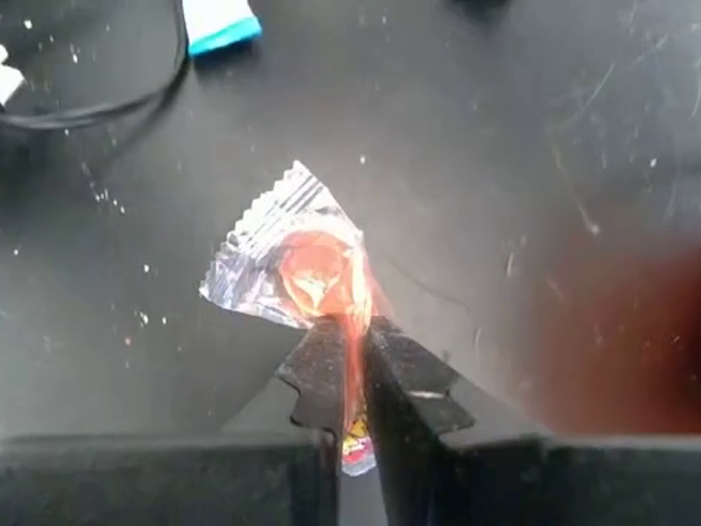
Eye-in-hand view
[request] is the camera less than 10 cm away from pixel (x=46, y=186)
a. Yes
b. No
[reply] b
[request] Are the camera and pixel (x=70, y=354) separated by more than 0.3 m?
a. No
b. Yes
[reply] a
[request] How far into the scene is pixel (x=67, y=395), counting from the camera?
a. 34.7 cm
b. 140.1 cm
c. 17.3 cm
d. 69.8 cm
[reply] c
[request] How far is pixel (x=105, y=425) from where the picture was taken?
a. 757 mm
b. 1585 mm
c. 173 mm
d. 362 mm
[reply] c
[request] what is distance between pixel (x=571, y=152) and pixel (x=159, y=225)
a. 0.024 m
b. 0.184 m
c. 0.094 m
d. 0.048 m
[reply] b
